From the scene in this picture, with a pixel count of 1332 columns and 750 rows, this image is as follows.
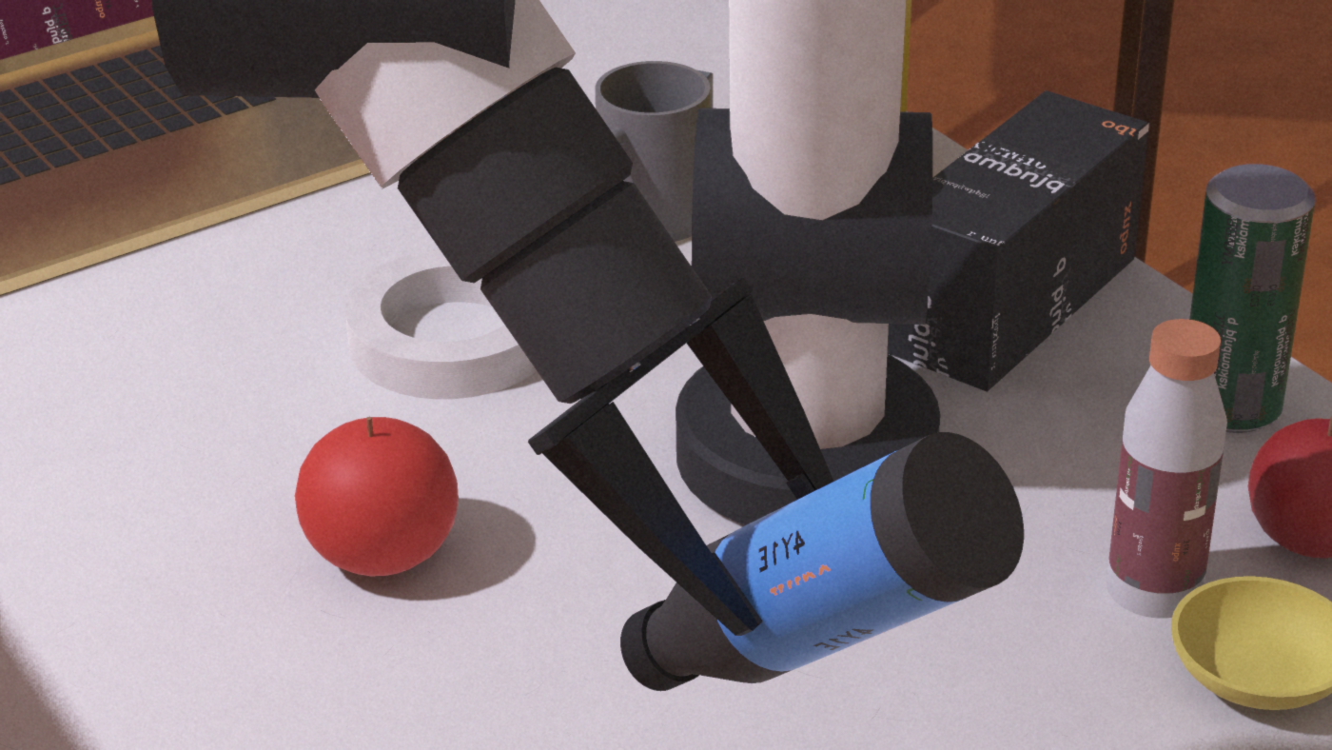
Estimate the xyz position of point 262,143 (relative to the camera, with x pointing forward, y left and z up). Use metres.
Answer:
(1.530, 0.248, 0.142)

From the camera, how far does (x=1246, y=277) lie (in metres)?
1.231

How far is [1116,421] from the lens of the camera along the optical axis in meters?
1.299

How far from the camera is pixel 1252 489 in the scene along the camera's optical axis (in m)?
1.194

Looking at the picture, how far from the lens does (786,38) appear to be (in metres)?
1.070

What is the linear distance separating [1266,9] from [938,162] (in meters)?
1.657

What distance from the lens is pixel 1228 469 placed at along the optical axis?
126.3 cm

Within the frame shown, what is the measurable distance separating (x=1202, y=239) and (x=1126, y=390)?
0.109 metres

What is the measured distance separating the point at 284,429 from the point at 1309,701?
0.538 meters

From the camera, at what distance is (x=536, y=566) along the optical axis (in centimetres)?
120.6

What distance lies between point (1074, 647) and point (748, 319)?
373 millimetres

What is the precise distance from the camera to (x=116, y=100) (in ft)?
5.174

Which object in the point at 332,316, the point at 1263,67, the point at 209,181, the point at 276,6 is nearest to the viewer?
the point at 276,6

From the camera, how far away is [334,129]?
1543mm

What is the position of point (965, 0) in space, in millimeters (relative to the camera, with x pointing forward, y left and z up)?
(3081, -370, 463)

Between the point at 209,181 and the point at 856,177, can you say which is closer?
the point at 856,177

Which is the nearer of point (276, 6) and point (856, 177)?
point (276, 6)

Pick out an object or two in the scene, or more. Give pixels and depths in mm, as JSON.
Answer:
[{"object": "bottle", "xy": [1168, 473], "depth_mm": 1121}, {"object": "can", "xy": [1252, 285], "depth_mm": 1233}]
